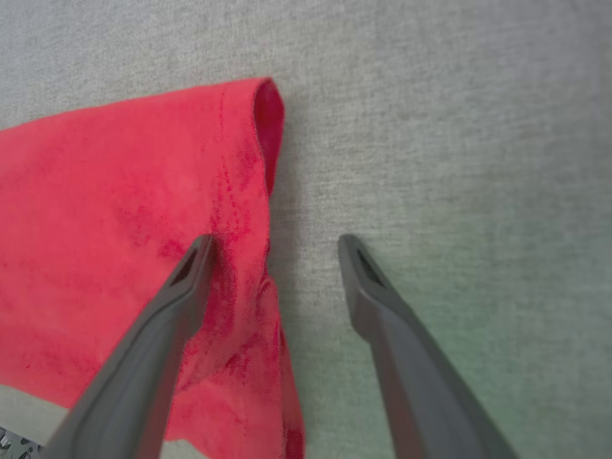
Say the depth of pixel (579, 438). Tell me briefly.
0.093 m, roughly.
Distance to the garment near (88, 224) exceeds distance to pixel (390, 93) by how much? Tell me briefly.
I'd say 0.024 m.
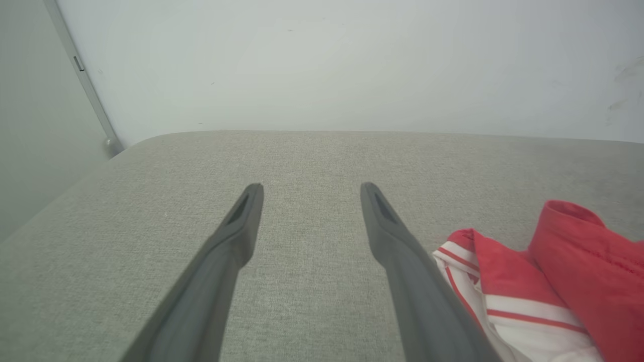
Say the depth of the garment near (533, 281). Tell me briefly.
0.173 m, roughly.
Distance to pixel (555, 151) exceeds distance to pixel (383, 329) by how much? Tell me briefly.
I'd say 0.216 m.
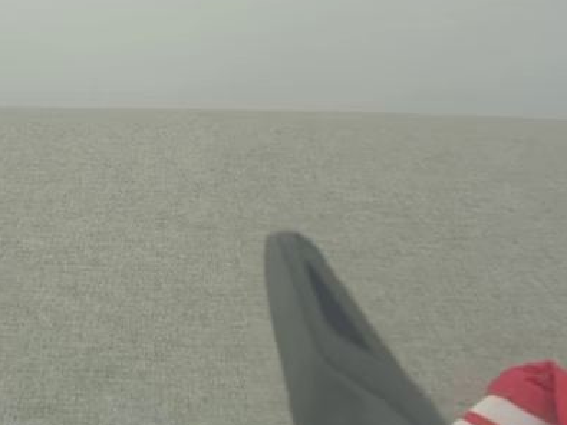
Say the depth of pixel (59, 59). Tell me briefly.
0.663 m, roughly.
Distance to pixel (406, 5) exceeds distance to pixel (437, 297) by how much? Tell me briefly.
I'd say 0.354 m.
